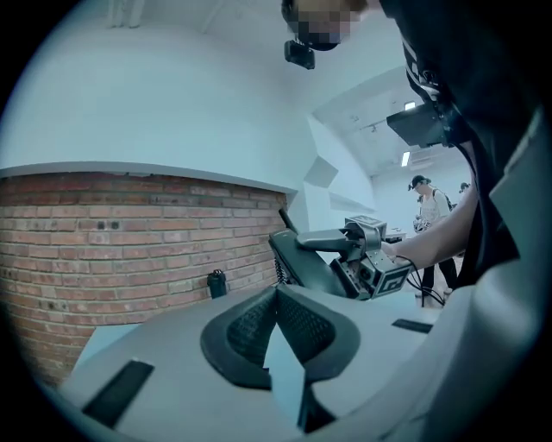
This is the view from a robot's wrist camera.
depth reading for pixel (359, 190):
8.3 ft
the telephone near (302, 263) z distance from camera:
0.6 ft
dist the telephone near (302, 263) to pixel (288, 298):
0.3 ft
far object pixel (274, 265) vs pixel (215, 140):
pixel (274, 265)
pixel (288, 298) depth estimate:
0.3 ft
distant one of pixel (394, 203), pixel (343, 209):
pixel (394, 203)
pixel (359, 190) distance from pixel (343, 209):
2.9 ft
